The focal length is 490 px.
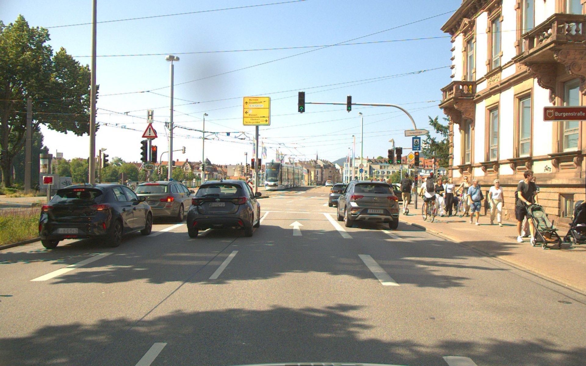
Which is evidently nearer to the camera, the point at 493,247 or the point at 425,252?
the point at 425,252

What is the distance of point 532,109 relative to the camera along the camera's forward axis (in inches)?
733

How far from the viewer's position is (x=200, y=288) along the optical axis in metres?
6.94

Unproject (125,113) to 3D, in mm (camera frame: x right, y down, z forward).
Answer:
(-9765, -3626, 27973)

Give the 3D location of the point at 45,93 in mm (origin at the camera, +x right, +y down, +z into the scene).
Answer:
(-19518, -6433, 38207)

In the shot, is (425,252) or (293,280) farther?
(425,252)

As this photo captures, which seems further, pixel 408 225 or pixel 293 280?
pixel 408 225

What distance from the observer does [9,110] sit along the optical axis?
40.0 metres

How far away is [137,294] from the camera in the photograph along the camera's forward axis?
262 inches

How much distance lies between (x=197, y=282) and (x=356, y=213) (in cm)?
926

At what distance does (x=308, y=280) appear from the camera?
24.9 feet

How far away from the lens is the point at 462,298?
662 cm

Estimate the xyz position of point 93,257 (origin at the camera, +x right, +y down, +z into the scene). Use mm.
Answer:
(-4182, 1503, 10080)

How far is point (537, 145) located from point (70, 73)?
1415 inches

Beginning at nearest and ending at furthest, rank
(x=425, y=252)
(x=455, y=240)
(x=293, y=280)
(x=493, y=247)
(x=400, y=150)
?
(x=293, y=280) → (x=425, y=252) → (x=493, y=247) → (x=455, y=240) → (x=400, y=150)

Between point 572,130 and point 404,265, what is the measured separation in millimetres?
10515

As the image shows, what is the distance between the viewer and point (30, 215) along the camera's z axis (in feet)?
43.7

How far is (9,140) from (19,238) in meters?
33.1

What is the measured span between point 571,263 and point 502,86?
13395 millimetres

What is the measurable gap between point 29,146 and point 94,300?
3580 centimetres

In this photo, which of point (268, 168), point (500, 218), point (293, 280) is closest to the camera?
point (293, 280)

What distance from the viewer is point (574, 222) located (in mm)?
12908

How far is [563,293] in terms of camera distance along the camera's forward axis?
7.18 m
